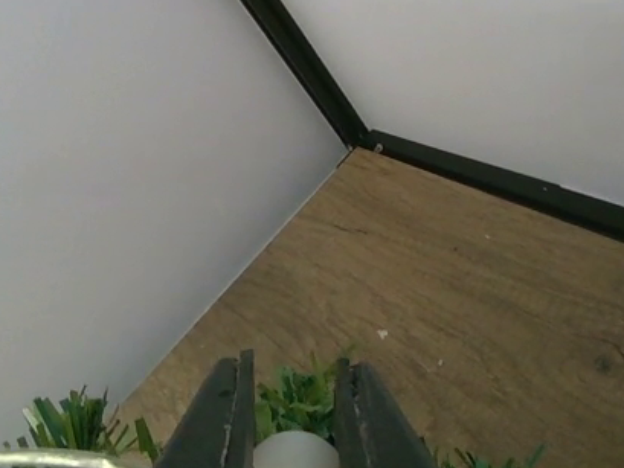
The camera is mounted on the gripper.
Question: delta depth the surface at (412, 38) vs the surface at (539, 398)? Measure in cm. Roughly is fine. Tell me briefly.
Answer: Something like 9 centimetres.

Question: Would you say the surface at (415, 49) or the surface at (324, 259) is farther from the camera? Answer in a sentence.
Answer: I think the surface at (324, 259).

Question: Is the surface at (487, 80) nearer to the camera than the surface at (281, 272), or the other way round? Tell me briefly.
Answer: The surface at (487, 80), by the look of it.

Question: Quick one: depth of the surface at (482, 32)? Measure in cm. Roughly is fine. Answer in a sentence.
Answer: It's roughly 43 centimetres from the lens.

